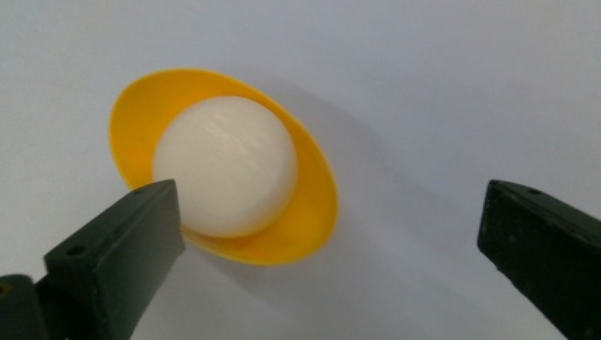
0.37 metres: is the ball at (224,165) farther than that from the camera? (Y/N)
N
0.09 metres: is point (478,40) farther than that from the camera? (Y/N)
Y
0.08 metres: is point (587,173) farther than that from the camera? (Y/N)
Y
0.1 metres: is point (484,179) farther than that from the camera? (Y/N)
Y
